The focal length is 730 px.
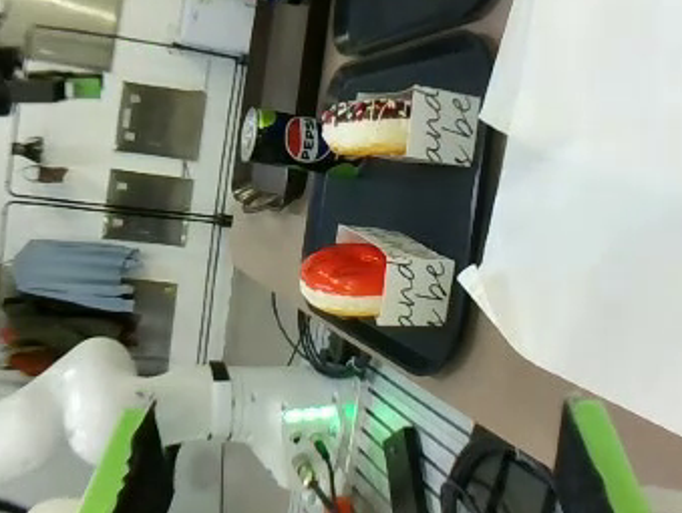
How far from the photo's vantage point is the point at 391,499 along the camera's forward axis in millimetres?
873

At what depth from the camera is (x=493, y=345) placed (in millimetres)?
487

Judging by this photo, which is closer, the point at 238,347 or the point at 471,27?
the point at 471,27

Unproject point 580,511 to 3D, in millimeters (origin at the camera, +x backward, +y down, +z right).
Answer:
(-112, 43, 40)

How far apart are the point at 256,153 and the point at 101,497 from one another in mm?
571

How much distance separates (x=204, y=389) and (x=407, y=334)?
652mm

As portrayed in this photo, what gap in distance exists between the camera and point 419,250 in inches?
22.49

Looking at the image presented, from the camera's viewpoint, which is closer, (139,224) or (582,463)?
(582,463)

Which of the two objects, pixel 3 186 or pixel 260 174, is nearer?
pixel 260 174

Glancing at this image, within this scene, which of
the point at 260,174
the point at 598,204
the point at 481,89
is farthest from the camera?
the point at 260,174

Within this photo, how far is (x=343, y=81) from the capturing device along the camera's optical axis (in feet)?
2.535

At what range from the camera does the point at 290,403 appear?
1187 millimetres

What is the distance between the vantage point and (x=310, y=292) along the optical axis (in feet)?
1.838

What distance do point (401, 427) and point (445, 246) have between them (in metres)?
0.406

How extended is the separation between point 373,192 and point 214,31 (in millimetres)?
3154

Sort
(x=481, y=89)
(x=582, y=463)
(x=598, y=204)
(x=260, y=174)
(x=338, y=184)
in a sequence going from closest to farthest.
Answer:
(x=582, y=463), (x=598, y=204), (x=481, y=89), (x=338, y=184), (x=260, y=174)

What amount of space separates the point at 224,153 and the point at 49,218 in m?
0.966

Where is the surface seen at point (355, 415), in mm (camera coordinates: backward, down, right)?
(-1014, 225, 20)

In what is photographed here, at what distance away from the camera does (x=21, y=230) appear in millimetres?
3434

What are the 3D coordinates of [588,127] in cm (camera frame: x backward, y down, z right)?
(-37.9, -7.0, 13.6)

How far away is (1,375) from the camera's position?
3454 mm

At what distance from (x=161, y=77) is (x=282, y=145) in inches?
123.51

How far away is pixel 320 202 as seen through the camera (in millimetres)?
805
